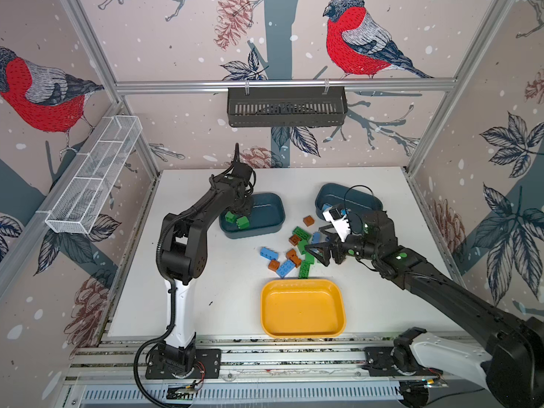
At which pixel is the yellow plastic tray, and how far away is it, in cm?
(291, 308), 84.5 cm
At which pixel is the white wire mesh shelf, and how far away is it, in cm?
(101, 163), 84.1 cm
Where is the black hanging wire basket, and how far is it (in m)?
(252, 106), 1.101 m
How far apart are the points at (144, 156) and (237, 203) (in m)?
0.617
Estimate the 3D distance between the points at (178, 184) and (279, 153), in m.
0.482
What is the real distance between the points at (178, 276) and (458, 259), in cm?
96.8
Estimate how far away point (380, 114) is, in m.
1.095
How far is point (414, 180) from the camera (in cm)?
127.4
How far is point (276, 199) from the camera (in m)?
1.070
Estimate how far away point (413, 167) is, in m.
1.252
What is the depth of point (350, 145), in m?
1.202
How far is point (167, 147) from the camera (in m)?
1.204
